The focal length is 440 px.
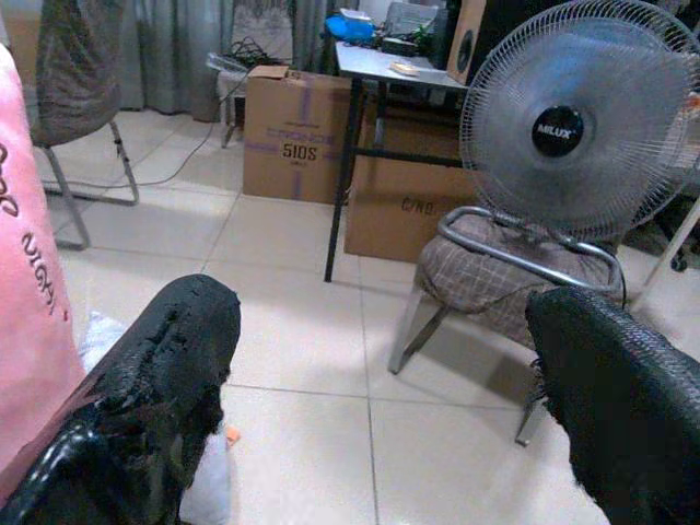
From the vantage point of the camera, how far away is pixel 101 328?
0.749 metres

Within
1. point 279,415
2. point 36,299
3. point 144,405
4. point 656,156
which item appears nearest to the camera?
point 144,405

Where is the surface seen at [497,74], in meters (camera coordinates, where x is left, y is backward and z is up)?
(-0.304, -0.934, 0.384)

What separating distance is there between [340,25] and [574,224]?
1.320 metres

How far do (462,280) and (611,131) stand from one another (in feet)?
1.304

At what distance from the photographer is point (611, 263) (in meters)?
1.027

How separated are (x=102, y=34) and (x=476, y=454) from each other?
151.0 cm

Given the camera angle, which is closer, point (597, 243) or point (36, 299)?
point (36, 299)

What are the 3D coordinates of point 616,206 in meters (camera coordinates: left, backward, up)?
(-0.536, -0.906, 0.107)

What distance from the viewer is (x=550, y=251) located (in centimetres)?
106.4

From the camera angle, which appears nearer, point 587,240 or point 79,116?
point 587,240

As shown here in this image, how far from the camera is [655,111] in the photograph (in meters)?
0.825

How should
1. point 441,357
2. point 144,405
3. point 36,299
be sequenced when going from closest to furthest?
point 144,405 → point 36,299 → point 441,357

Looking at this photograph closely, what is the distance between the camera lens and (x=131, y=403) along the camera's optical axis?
0.204 feet

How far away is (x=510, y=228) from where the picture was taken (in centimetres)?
114.2

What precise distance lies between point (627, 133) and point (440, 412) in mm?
739

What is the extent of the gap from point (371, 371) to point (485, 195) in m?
0.544

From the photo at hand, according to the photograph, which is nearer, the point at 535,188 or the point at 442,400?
the point at 535,188

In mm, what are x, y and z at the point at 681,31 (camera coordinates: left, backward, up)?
(-584, -800, 403)

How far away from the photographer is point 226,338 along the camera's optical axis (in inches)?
3.49

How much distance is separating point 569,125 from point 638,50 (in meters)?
0.169

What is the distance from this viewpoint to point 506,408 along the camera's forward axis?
3.804 ft

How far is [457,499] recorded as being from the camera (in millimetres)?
935
